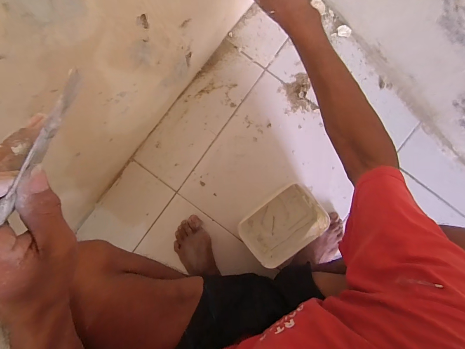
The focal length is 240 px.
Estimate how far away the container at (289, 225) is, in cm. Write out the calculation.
Endpoints: (250, 252), (316, 200)
True size ~ 21.1 cm
Size in the image = sqrt((316 - 250)**2 + (252 - 200)**2) = 84 px
Distance from the camera = focal length * true size / size in the image = 240 * 21.1 / 84 = 60.3 cm
